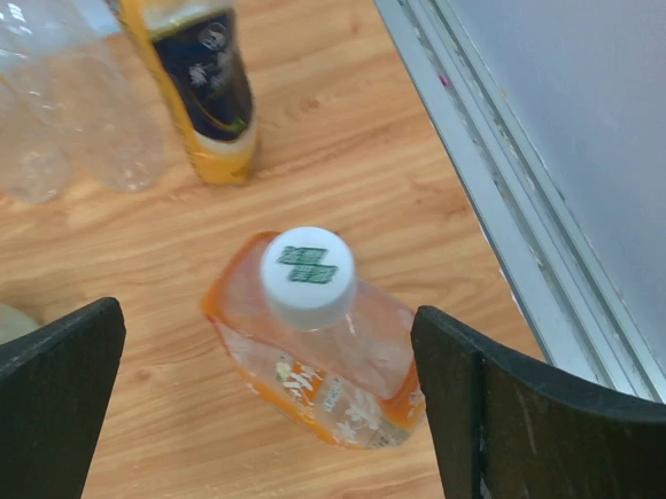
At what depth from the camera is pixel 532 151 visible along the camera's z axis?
424mm

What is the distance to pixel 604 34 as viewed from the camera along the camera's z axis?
32.0 centimetres

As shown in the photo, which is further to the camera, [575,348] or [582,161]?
[582,161]

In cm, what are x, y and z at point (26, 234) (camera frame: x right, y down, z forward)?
(-25.1, -1.2, 38.1)

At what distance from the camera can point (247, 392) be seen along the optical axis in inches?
12.84

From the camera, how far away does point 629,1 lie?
294 mm

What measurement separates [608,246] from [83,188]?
0.414 metres

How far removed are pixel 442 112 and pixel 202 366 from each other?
28.6 cm

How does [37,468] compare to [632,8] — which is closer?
[37,468]

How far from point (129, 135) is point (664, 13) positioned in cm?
33.1

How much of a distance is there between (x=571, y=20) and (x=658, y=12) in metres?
0.072

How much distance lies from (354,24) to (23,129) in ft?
0.951

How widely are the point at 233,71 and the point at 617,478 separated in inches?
11.34

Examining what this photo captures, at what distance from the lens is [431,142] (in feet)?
1.296

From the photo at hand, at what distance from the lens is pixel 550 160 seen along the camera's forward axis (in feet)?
1.364

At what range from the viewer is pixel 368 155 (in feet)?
1.291

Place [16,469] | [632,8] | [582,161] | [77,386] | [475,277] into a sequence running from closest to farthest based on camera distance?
[16,469]
[77,386]
[632,8]
[475,277]
[582,161]

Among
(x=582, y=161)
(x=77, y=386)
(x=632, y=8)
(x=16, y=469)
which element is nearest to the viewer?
(x=16, y=469)

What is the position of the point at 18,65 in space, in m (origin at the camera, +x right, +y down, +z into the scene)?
(-0.178, -0.104, 0.262)

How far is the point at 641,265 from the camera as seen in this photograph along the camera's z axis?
358 mm

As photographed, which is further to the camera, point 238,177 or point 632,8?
point 238,177

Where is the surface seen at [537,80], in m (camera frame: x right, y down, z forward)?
(0.160, -0.133, 0.404)

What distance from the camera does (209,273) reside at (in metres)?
0.361
